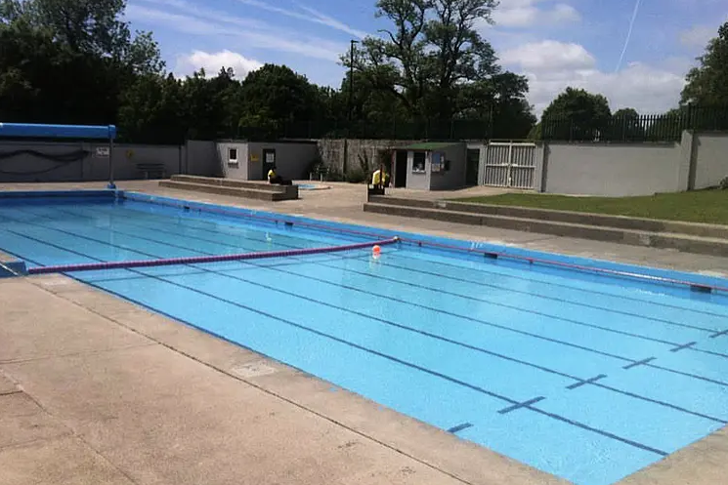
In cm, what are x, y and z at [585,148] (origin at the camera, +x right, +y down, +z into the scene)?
(797, -337, 2375)

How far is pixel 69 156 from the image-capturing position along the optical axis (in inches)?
1193

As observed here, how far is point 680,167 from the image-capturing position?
69.6 feet

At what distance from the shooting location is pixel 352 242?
15303mm

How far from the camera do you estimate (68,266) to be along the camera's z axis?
9.81 meters

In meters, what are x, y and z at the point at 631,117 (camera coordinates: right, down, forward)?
(9.32, -4.35, 23.03)

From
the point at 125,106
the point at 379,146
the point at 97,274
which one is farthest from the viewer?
the point at 125,106

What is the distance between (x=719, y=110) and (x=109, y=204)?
2044 cm

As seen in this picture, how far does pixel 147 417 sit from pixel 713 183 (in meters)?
20.9

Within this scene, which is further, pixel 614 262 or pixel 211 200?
pixel 211 200

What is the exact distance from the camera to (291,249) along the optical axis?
538 inches

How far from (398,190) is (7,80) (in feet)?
78.4

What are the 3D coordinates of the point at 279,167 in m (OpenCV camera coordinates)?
(-4.24, -3.80, 33.11)

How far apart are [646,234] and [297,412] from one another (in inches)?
442

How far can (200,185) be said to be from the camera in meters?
26.0

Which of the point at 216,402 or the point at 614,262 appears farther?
the point at 614,262

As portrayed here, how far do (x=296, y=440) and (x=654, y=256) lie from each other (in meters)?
10.4

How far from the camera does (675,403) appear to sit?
5.81m

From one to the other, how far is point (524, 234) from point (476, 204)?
8.99ft

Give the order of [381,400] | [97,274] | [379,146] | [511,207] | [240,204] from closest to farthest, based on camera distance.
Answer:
[381,400]
[97,274]
[511,207]
[240,204]
[379,146]

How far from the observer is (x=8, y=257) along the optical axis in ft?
30.2

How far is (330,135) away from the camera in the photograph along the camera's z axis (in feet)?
114
